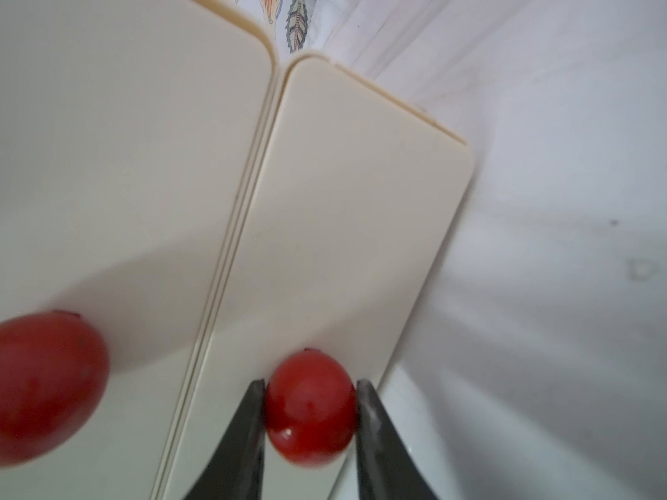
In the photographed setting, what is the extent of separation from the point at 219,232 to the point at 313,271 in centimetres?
3.0

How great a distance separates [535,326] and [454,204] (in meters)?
0.042

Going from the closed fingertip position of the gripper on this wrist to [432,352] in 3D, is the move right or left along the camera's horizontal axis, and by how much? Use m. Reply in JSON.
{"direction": "right", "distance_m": 0.042}

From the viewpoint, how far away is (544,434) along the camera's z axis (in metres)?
0.071

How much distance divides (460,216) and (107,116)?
0.350 ft

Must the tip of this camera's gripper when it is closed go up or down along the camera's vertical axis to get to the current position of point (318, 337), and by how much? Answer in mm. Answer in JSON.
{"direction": "up", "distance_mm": 20}

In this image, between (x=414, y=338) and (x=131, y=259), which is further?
(x=414, y=338)

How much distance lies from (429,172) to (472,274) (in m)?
0.033

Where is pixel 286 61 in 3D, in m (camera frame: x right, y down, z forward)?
(-0.012, -0.045, 0.069)

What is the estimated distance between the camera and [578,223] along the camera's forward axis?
0.072m

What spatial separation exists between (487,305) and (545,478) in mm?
38

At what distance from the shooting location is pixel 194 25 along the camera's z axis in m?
0.060

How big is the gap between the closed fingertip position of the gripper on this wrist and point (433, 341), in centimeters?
4.6

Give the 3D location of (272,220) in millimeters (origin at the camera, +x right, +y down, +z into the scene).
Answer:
(-18, -8, 79)

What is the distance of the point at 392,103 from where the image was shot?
81 millimetres

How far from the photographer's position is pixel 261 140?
72mm

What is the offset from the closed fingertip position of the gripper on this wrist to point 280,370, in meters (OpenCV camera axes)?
(-0.009, -0.012, -0.008)

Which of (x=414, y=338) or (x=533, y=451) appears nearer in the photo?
(x=533, y=451)

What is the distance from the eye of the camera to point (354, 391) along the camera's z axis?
90 millimetres

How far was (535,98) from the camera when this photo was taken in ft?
0.282

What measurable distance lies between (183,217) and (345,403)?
67 millimetres

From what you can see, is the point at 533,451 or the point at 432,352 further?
the point at 432,352

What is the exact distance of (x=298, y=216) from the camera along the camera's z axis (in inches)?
3.21

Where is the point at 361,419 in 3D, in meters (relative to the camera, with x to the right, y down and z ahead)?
(0.008, 0.045, 0.082)

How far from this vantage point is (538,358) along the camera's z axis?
0.074m
